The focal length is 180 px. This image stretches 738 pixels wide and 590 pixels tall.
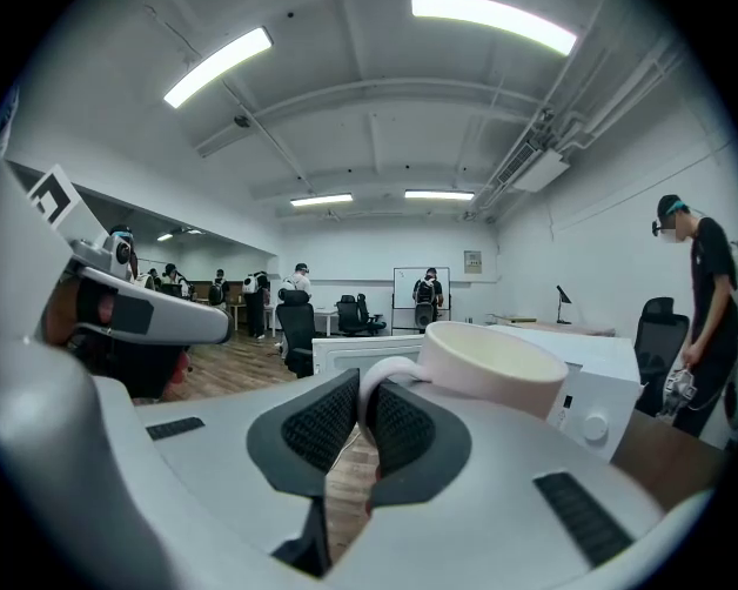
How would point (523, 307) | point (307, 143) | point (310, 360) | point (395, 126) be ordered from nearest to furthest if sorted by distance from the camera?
1. point (310, 360)
2. point (395, 126)
3. point (307, 143)
4. point (523, 307)

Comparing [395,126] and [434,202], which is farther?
[434,202]

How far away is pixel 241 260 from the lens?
14.786 feet

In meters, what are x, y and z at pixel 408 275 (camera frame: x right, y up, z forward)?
(0.858, 0.421, 3.803)

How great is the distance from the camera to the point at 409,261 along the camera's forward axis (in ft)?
13.82

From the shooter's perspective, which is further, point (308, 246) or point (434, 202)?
point (308, 246)

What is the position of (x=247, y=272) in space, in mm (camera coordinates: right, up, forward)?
(-3496, 637, 4510)

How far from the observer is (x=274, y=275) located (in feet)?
14.79

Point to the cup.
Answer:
(495,369)

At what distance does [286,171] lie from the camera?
2.84 meters

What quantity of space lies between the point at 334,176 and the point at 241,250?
353.4 centimetres

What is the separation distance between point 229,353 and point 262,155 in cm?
361.3

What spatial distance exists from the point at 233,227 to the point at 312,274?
2.19m

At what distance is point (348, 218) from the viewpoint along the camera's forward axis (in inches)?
174.11

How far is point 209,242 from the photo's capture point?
4431 millimetres

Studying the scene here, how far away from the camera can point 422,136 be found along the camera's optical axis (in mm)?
2080

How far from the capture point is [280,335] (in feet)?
14.04

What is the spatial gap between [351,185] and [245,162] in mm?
2118
